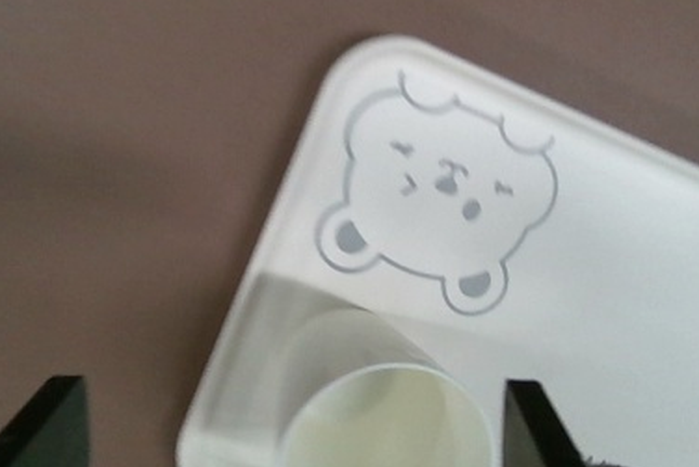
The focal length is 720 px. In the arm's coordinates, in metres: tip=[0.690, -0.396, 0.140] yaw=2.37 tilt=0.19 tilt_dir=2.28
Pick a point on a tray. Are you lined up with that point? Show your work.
Tray: pixel (692, 317)
Going straight down, the gripper lands at: (252, 263)
Offset right in the picture ≈ 0.210 m
Offset up in the picture ≈ -0.041 m
Picture right, in the arm's axes = (cos(yaw), sin(yaw)) = (cos(2.37), sin(2.37)) = (-0.717, 0.697)
Picture up, in the arm's axes = (-sin(yaw), cos(yaw)) = (-0.697, -0.717)
Move = offset right · picture right + offset up · picture up = 0.210 · (-0.717, 0.697) + (-0.041) · (-0.697, -0.717) = (-0.122, 0.176) m
New position = tip + move = (0.690, -0.396) + (-0.122, 0.176) = (0.568, -0.220) m
Length of the move = √((-0.122)² + 0.176²) = 0.214 m
Lined up (within 0.02 m)? 0.214 ≥ 0.02, so no
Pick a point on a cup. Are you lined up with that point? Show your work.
Cup: pixel (385, 447)
Going straight down, the gripper lands at: (252, 263)
Offset right in the picture ≈ 0.055 m
Offset up in the picture ≈ -0.083 m
Picture right, in the arm's axes = (cos(yaw), sin(yaw)) = (cos(2.37), sin(2.37)) = (-0.717, 0.697)
Picture up, in the arm's axes = (-sin(yaw), cos(yaw)) = (-0.697, -0.717)
Move = offset right · picture right + offset up · picture up = 0.055 · (-0.717, 0.697) + (-0.083) · (-0.697, -0.717) = (0.018, 0.098) m
New position = tip + move = (0.690, -0.396) + (0.018, 0.098) = (0.708, -0.298) m
Length of the move = √(0.018² + 0.098²) = 0.100 m
Lined up (within 0.02 m)? 0.100 ≥ 0.02, so no
